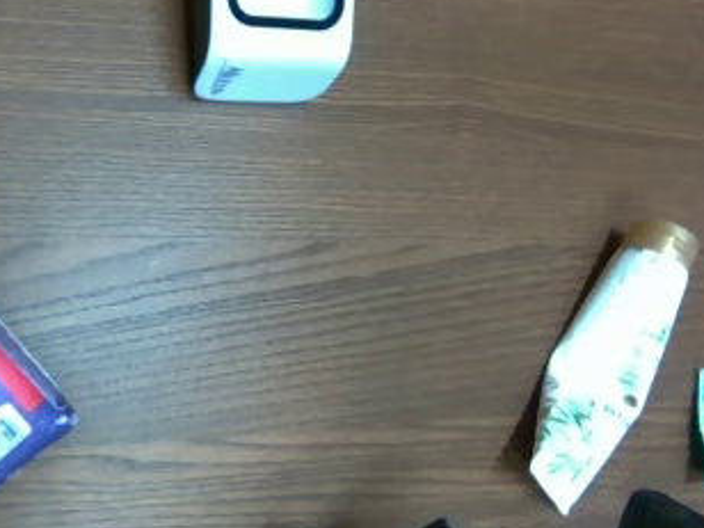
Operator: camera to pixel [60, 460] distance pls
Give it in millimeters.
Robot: Maybe 397 mm.
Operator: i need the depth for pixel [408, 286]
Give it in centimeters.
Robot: It's roughly 52.0 cm from the lens.
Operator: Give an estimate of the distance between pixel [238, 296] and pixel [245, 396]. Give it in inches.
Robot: About 2.5 in.
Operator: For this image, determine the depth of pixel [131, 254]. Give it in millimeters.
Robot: 434 mm, roughly.
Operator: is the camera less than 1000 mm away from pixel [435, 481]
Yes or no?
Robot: Yes.
